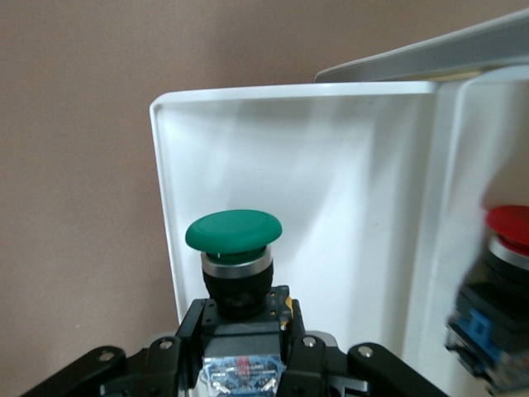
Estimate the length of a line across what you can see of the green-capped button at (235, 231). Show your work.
Physical size ≈ 4.0 cm
Edges: (185, 236), (281, 227)
Size in pixels = √((281 − 185)² + (236 − 227)²) = 96 px
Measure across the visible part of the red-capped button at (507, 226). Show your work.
Physical size ≈ 1.8 cm
Edges: (507, 206), (507, 247)
Size in pixels = 247 − 206 = 41 px
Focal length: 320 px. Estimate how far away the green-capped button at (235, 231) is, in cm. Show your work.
Distance = focal length × physical size / size in pixels = 320 × 4.0 / 96 = 13.3 cm
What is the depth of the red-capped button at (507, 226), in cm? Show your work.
Distance = focal length × physical size / size in pixels = 320 × 1.8 / 41 = 14.0 cm
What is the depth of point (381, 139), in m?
0.182
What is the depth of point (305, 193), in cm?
20.3
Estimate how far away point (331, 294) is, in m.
0.226
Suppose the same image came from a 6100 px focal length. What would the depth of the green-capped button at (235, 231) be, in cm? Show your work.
Distance = focal length × physical size / size in pixels = 6100 × 4.0 / 96 = 254.2 cm
